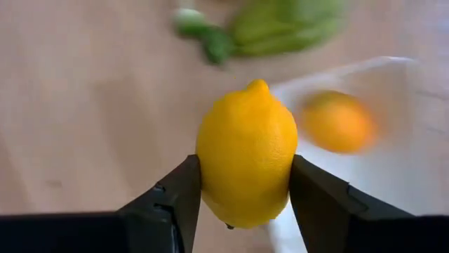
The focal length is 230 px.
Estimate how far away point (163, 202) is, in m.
0.06
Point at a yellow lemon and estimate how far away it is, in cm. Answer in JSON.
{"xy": [337, 124], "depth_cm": 20.2}
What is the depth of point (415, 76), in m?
0.26
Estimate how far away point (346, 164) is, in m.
0.26
